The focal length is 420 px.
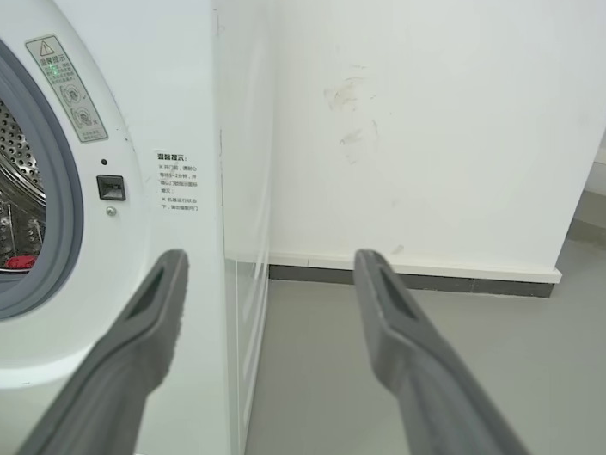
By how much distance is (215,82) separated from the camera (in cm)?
29.4

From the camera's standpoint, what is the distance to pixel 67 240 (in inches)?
14.81

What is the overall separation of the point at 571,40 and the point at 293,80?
0.536m

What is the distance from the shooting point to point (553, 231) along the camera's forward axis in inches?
40.06

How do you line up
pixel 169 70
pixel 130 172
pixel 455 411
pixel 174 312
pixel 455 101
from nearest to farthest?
1. pixel 455 411
2. pixel 174 312
3. pixel 169 70
4. pixel 130 172
5. pixel 455 101

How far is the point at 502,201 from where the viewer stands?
986mm

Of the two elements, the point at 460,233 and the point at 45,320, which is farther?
the point at 460,233

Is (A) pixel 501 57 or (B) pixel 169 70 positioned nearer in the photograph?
(B) pixel 169 70

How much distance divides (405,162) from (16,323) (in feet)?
2.575

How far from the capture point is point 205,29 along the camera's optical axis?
27.7 cm

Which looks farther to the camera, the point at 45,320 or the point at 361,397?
the point at 361,397

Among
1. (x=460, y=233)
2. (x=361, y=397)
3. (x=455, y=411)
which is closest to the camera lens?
(x=455, y=411)

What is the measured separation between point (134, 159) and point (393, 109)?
678mm

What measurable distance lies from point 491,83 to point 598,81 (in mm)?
211

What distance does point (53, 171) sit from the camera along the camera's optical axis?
0.343 meters

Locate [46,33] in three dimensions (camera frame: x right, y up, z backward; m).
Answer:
(-0.188, 0.143, -0.295)

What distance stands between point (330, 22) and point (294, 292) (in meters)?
0.605

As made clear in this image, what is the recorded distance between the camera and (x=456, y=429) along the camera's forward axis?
69 millimetres

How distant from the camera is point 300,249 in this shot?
106.2cm

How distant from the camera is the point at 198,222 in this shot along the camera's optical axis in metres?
0.343

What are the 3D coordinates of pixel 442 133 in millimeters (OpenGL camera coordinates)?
(289, 197, -924)

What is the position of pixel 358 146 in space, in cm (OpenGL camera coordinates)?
(11.7, 17.6, -94.0)

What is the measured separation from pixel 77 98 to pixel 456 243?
0.905 metres
